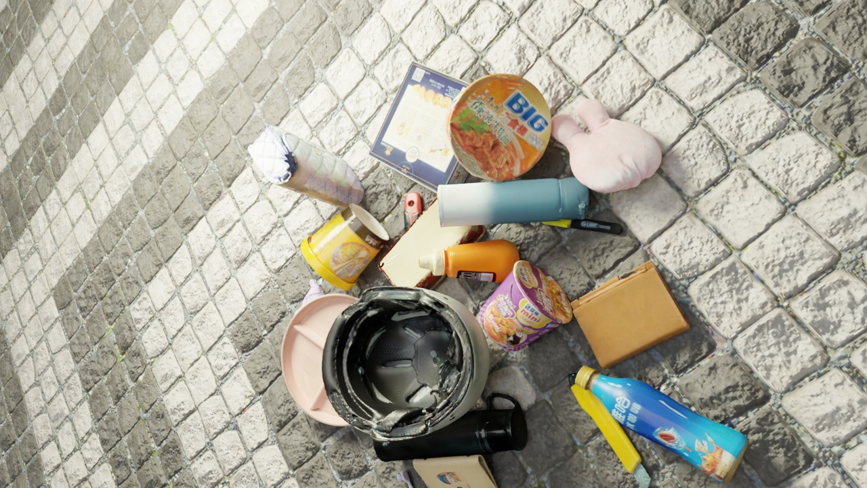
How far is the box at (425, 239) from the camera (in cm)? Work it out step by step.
Opposite edges: (378, 267), (484, 229)
True span across the view ≈ 18.1 cm
Span in the image = √((484 − 378)² + (267 − 229)²) = 113 px
Focal length ≈ 620 px
Depth = focal length × true span / span in the image = 620 × 18.1 / 113 = 99.3 cm
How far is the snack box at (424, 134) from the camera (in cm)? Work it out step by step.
Opposite edges: (457, 79), (409, 178)
True span across the view ≈ 18.7 cm
Span in the image = √((457 − 409)² + (178 − 79)²) = 110 px
Depth = focal length × true span / span in the image = 620 × 18.7 / 110 = 105.4 cm
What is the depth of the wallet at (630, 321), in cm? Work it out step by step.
Opposite edges: (585, 336), (671, 293)
True span across the view ≈ 13.3 cm
Span in the image = √((671 − 585)² + (336 − 293)²) = 96 px
Depth = focal length × true span / span in the image = 620 × 13.3 / 96 = 85.9 cm
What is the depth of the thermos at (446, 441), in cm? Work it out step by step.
Opposite edges: (373, 442), (525, 418)
True span across the view ≈ 24.1 cm
Span in the image = √((525 − 373)² + (442 − 418)²) = 154 px
Depth = focal length × true span / span in the image = 620 × 24.1 / 154 = 97.0 cm
